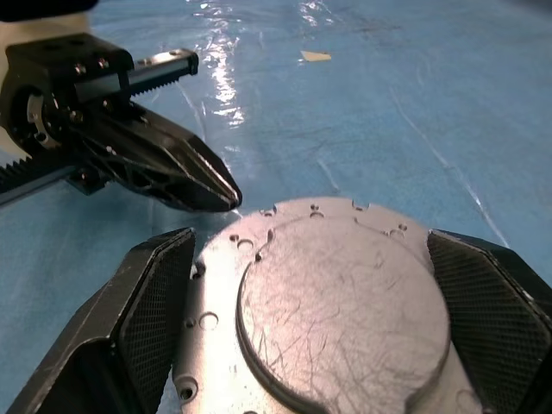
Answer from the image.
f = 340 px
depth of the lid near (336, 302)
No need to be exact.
It's roughly 80 mm from the lens.
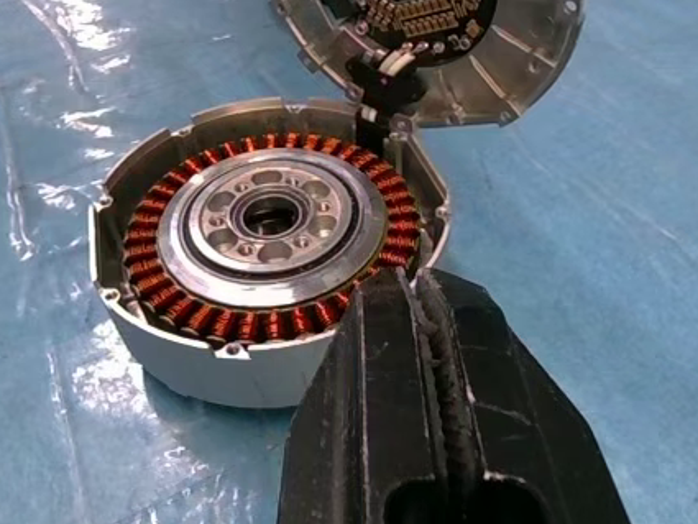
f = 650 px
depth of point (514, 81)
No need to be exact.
It's roughly 152 mm from the lens.
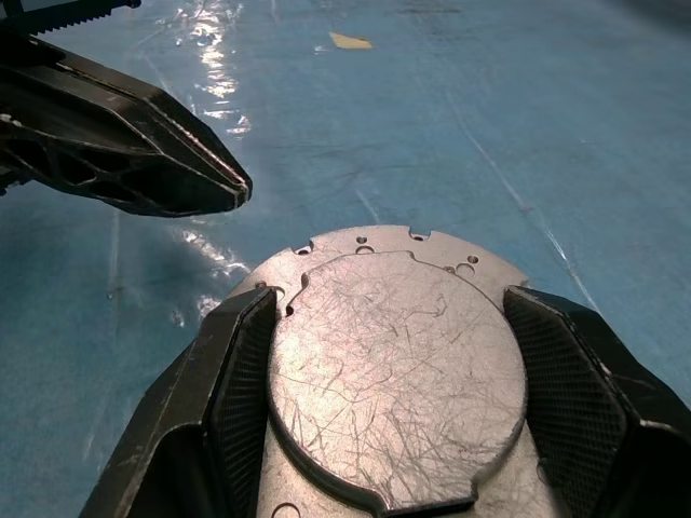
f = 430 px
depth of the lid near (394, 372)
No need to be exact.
It's roughly 84 mm from the lens.
